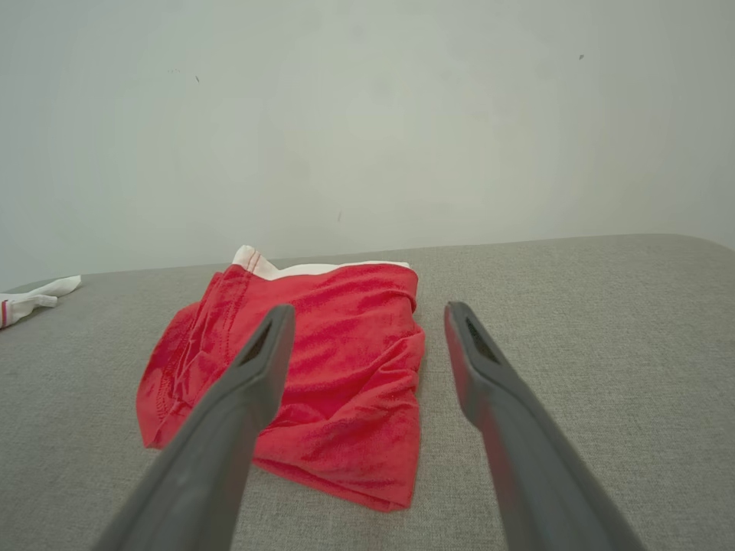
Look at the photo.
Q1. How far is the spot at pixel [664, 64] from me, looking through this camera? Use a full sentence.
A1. The spot at pixel [664, 64] sits 20.4 in from the camera.

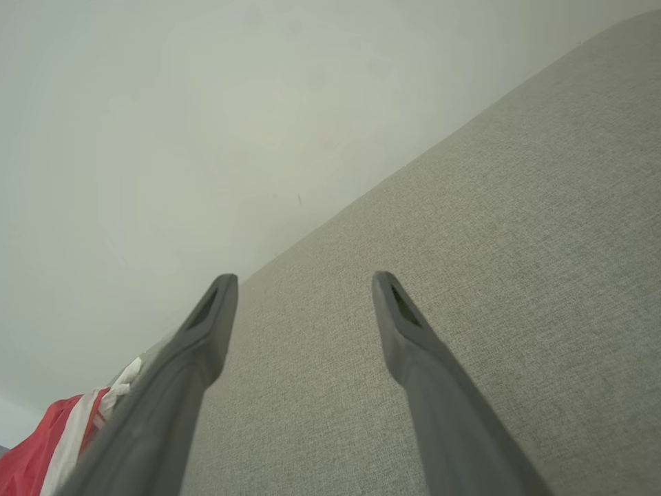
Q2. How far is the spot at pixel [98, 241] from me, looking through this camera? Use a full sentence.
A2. The spot at pixel [98, 241] sits 27.5 in from the camera.

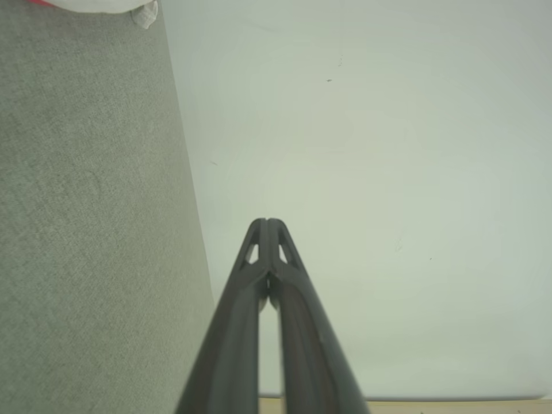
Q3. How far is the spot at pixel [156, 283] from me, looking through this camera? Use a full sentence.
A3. The spot at pixel [156, 283] sits 11.8 in from the camera.

